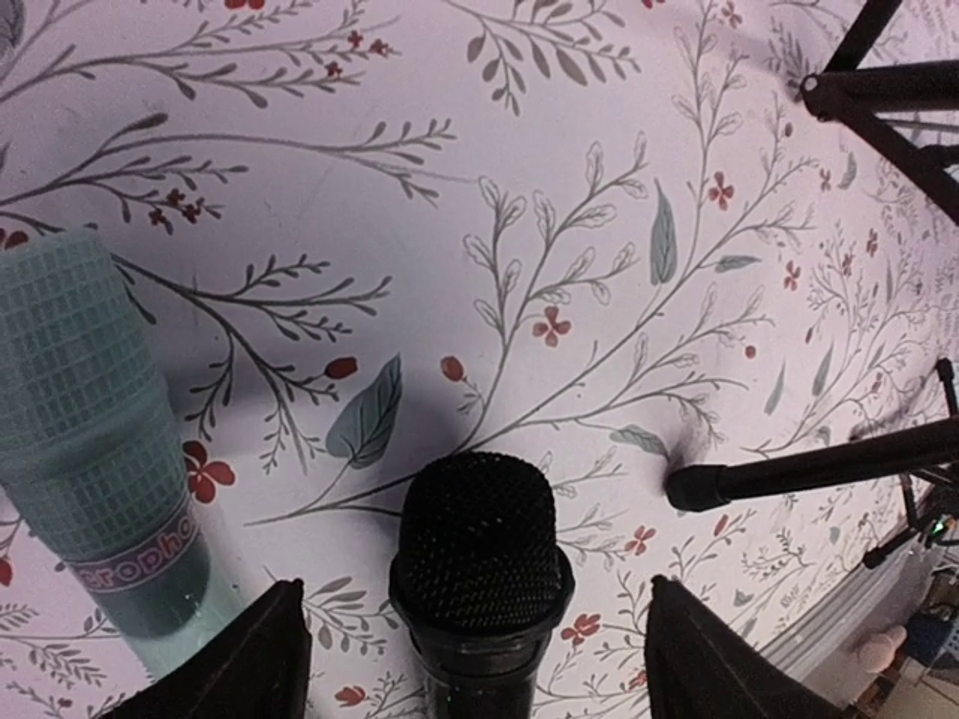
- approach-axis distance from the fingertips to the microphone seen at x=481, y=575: 0.013 meters
